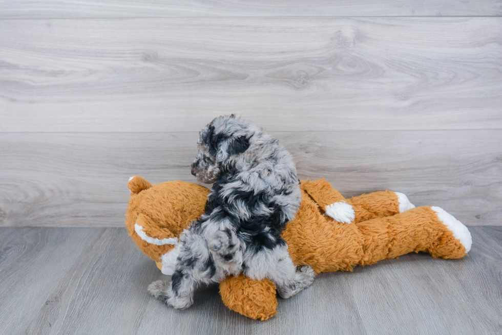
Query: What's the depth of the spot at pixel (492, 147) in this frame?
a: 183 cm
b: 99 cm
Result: b
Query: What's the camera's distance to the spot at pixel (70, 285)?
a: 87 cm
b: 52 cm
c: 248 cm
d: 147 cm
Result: a
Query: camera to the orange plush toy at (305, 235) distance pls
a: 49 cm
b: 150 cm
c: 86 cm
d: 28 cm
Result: c
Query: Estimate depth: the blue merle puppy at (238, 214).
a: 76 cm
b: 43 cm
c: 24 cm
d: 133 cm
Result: a
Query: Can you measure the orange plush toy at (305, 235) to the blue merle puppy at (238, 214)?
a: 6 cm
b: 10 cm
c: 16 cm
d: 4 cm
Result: c
